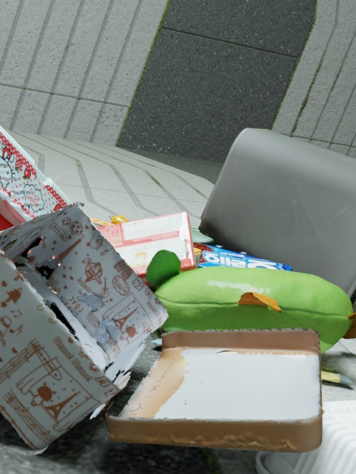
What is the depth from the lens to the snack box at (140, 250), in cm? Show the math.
Edge pixels: (98, 230), (188, 214)
Actual span parallel to the image plane ~ 10.8 cm
Span in pixels = sqrt((188 - 98)**2 + (230 - 214)**2) = 91 px
Focal length ~ 640 px
Depth = focal length * actual span / span in pixels = 640 * 10.8 / 91 = 76.0 cm
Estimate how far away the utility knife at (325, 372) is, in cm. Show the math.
Edge pixels: (155, 340), (352, 383)
Actual span parallel to the image plane ~ 19.5 cm
Span in pixels = sqrt((352 - 155)**2 + (383 - 340)**2) = 202 px
Depth = focal length * actual span / span in pixels = 640 * 19.5 / 202 = 61.8 cm
